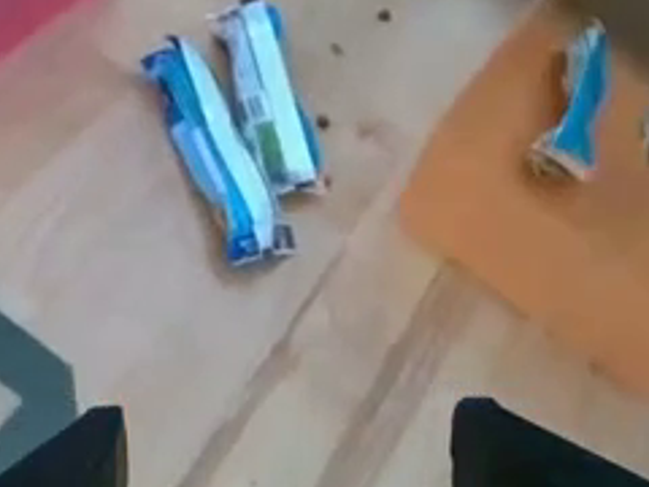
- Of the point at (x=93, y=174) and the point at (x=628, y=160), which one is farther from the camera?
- The point at (x=628, y=160).
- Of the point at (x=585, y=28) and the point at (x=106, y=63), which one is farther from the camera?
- The point at (x=585, y=28).
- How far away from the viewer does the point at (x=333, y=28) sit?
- 21.7 inches.
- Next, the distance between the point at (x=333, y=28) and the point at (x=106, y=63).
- 6.0 inches.
